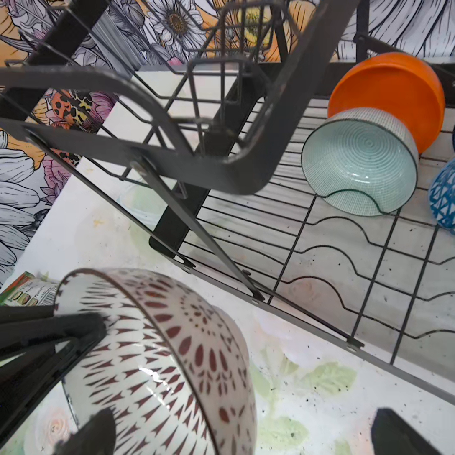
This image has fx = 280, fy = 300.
Suppose the robot wants the teal bowl at <359, 156> to leave its view as fast as possible. Should it rotate the camera right or left?
a) right b) left
Answer: b
Where should a text box go to avoid covering the teal bowl at <359, 156>, right or left?
a) left b) right
Answer: a
